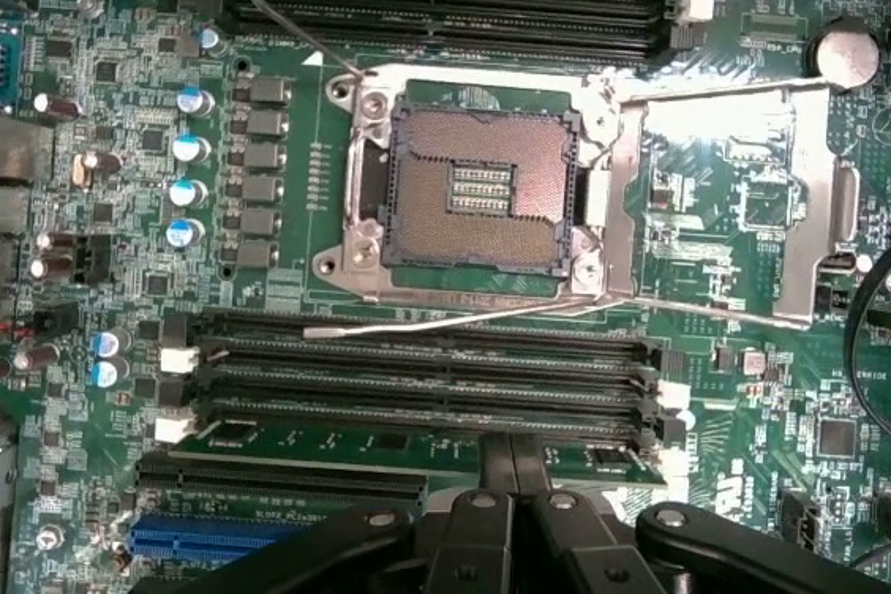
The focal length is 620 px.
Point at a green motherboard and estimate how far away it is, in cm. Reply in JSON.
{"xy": [101, 73], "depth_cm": 19.9}
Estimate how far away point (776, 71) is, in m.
0.201
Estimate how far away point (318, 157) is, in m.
0.200
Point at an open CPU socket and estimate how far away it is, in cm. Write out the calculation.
Location: (473, 184)
Opposite edges: (344, 180), (623, 198)
Size in pixels = sqrt((623 - 344)^2 + (198 - 180)^2) = 280 px
Physical size: about 8.7 cm
Distance from the camera = focal length * physical size / size in pixels = 620 * 8.7 / 280 = 19.3 cm
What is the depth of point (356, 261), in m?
0.195
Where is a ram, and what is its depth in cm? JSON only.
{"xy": [354, 439], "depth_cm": 18.7}
